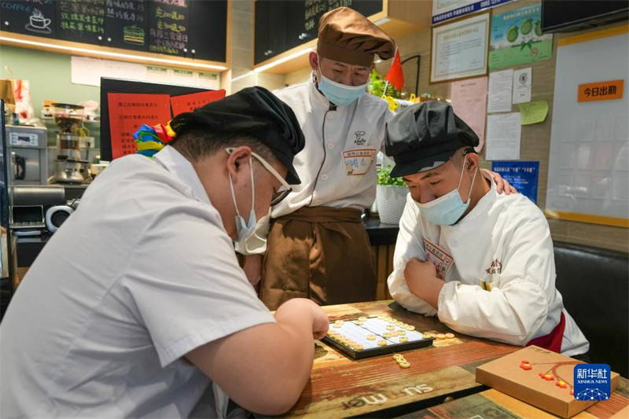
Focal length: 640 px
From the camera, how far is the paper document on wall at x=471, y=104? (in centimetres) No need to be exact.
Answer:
303 cm
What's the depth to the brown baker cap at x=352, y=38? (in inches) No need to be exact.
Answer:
81 in
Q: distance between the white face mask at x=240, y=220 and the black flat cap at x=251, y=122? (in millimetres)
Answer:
209 mm
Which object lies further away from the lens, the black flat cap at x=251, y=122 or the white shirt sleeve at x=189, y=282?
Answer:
the black flat cap
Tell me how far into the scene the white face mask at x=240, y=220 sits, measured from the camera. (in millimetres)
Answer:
1329 mm
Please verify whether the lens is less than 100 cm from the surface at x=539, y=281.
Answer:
no
